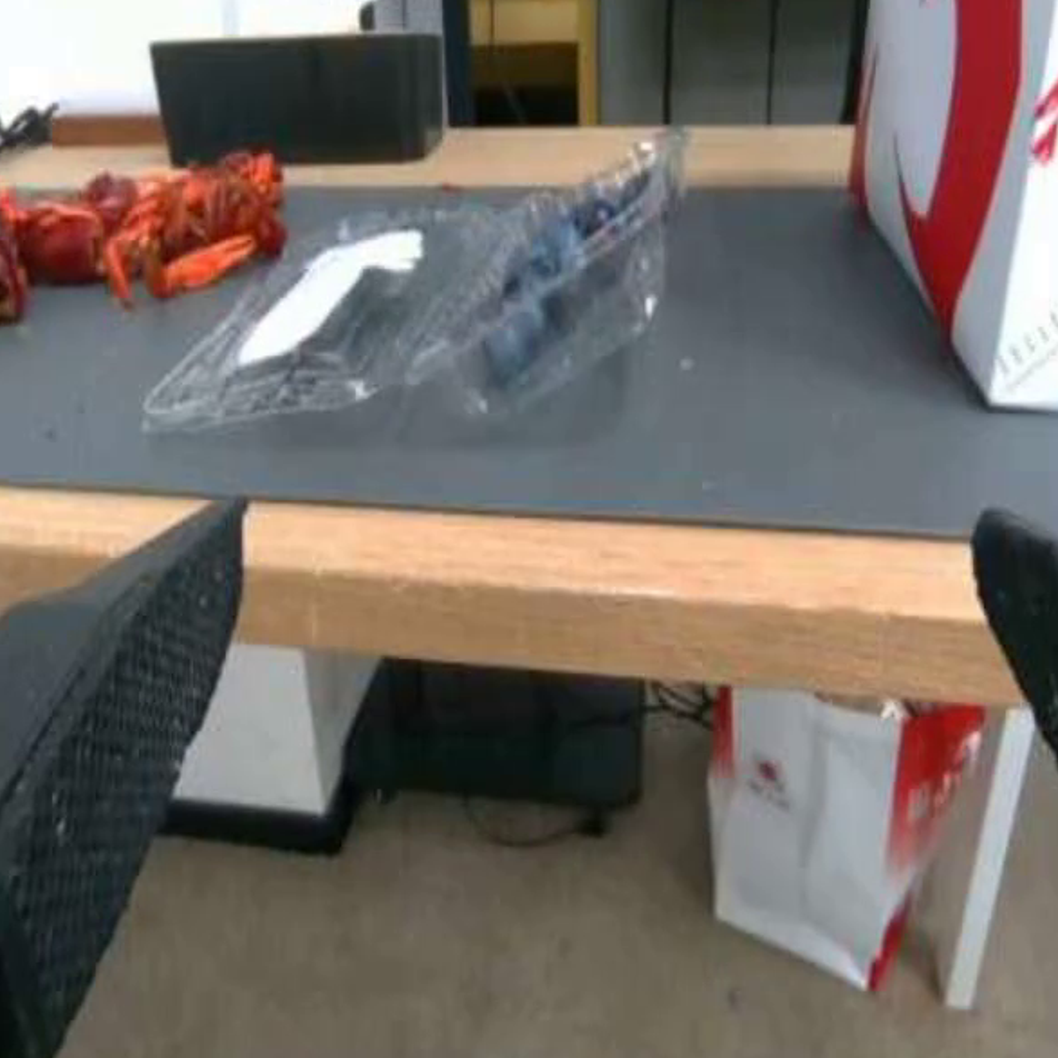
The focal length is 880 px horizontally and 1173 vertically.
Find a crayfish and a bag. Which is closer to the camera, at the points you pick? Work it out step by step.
Crayfish: at (183, 230), depth ≈ 51.2 cm
Bag: at (833, 795), depth ≈ 100.6 cm
Compare the depths: 51.2 < 100.6
Closer: crayfish
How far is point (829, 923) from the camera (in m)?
1.059
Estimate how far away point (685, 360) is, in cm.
37.0
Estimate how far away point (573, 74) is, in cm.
252.0
